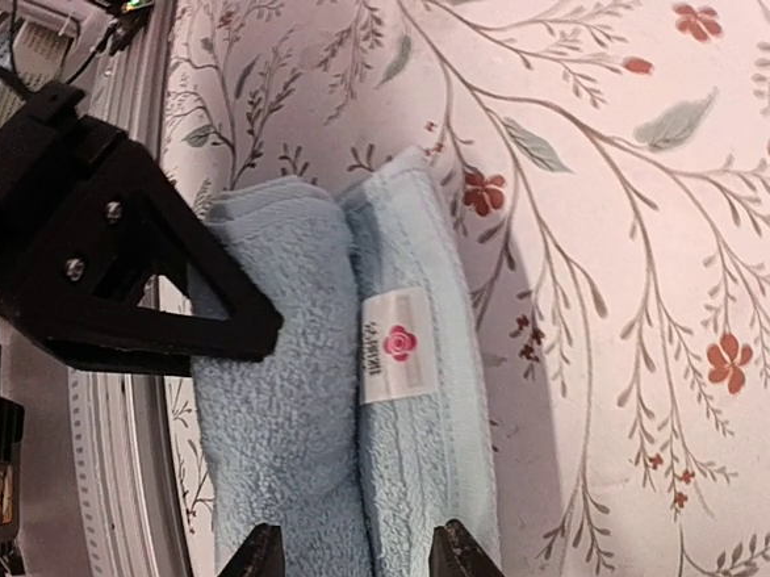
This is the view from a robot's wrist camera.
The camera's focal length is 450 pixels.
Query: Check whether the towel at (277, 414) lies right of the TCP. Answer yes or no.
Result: no
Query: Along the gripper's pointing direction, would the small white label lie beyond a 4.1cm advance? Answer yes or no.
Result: yes
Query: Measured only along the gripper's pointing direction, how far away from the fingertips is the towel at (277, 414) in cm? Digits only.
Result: 3.7
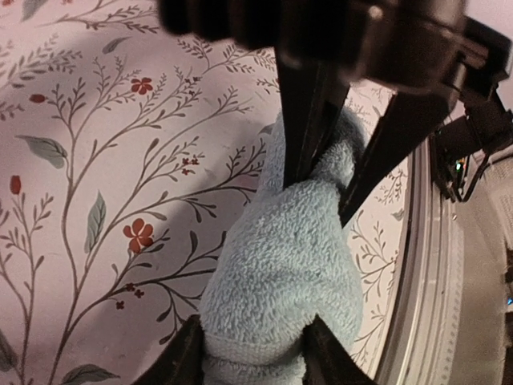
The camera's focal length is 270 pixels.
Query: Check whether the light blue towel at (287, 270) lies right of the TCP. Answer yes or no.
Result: yes
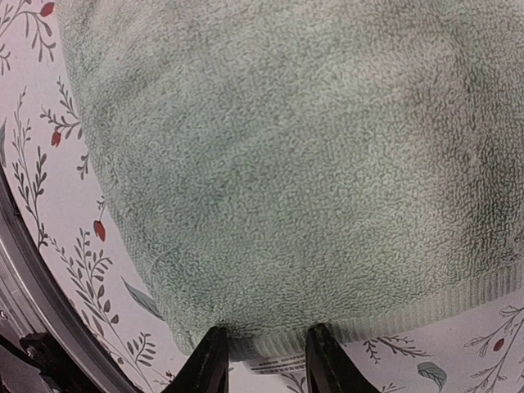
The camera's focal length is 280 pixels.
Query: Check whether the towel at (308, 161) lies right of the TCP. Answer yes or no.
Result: yes
